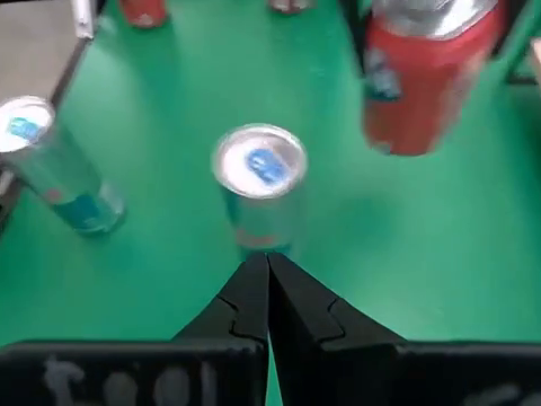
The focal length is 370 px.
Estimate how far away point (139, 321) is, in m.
0.304
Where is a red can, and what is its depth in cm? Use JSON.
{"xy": [432, 40], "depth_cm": 18.1}
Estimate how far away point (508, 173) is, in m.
0.331
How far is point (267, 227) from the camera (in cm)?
23.0
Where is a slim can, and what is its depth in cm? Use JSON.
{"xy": [36, 148], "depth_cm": 25.0}
